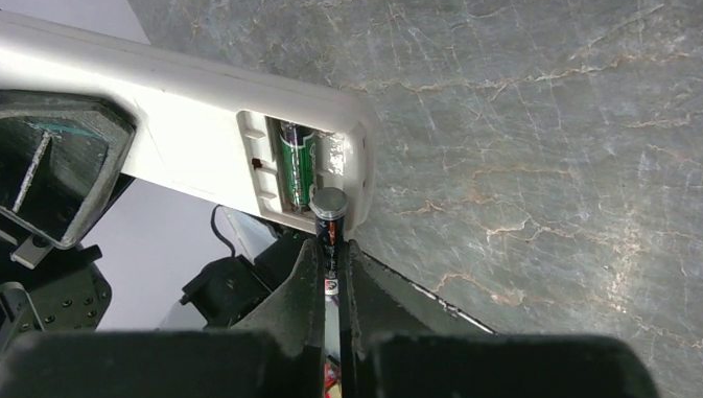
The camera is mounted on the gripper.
Compute the norm of the vector from pixel (75,259) to pixel (279,91). [millimeters]
around 238 mm
Compute the norm of the vector from pixel (171,249) to pixel (500,44). [millimeters]
around 702 mm
Compute the norm of the vector from pixel (590,124) to pixel (539,289). [millimeters]
around 128 mm
Where along the depth axis is pixel (194,246), counting from the camera (millimeters)?
around 797 mm
Estimate the distance from the camera to pixel (590,124). [millimeters]
around 189 mm
Which is farther away in this picture, pixel (75,259) or pixel (500,44)?
pixel (75,259)
Range to pixel (279,91) (millimeters)?
around 117 mm
In terms of distance from the camera, by what margin does pixel (171,249) exceed pixel (539,289) (millimeters)?
around 489 mm
